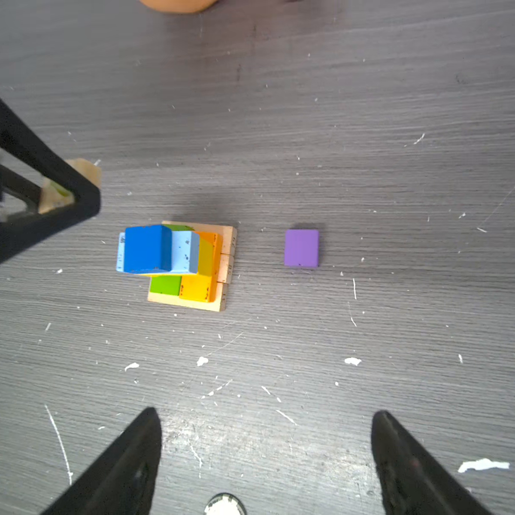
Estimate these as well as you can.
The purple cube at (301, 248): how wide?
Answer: 2.9 cm
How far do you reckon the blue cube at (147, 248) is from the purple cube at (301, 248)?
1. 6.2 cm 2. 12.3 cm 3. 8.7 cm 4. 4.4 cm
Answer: 2.
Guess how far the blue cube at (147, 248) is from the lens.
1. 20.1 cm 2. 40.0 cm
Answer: 1.
